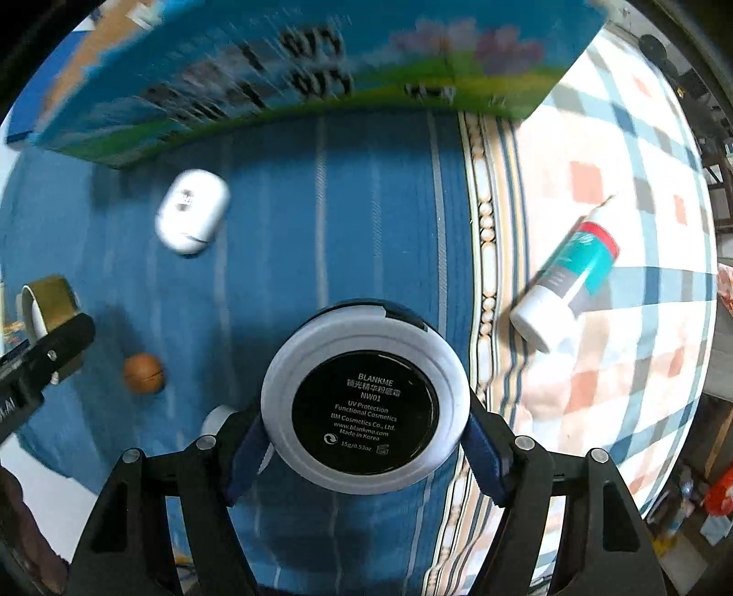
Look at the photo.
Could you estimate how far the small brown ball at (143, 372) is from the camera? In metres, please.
0.154 m
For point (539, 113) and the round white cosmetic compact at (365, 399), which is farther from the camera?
Point (539, 113)
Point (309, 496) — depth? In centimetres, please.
16.4 cm
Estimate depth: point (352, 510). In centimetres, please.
16.3 cm
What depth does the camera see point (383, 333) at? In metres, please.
0.082 m
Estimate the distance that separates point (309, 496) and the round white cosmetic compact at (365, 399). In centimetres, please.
13.6 cm
